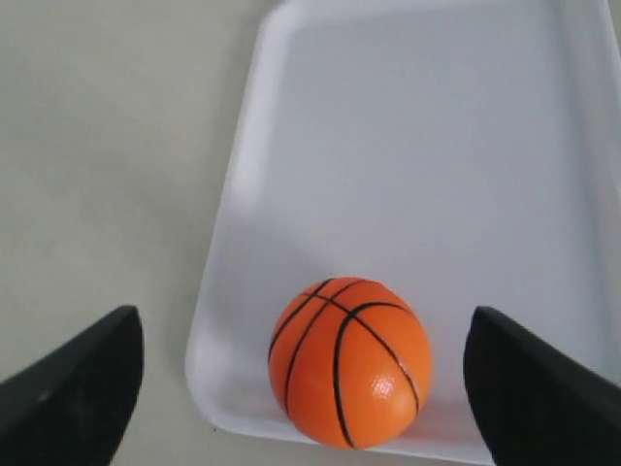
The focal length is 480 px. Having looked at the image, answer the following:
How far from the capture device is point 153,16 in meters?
0.365

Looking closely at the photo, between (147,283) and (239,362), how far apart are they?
7.0cm

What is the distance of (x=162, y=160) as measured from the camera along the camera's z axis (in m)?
0.293

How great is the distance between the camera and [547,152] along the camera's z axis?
0.772 feet

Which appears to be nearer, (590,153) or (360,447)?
(360,447)

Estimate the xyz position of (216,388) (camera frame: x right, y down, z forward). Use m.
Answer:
(-0.041, 0.077, 0.213)

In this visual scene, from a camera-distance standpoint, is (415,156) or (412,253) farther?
(415,156)

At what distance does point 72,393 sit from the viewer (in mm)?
83

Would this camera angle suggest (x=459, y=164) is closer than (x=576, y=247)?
No

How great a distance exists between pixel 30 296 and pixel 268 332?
14.2 centimetres

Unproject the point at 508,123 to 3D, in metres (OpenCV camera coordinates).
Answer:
(0.103, -0.046, 0.248)

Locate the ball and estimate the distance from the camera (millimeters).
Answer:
(349, 362), 145 millimeters

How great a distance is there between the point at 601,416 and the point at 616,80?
22.4 cm

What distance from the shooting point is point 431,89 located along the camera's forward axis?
10.62 inches

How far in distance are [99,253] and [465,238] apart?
0.644 feet

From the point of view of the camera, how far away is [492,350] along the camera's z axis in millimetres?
105

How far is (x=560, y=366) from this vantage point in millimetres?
90

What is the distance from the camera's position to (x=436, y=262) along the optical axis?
222 millimetres
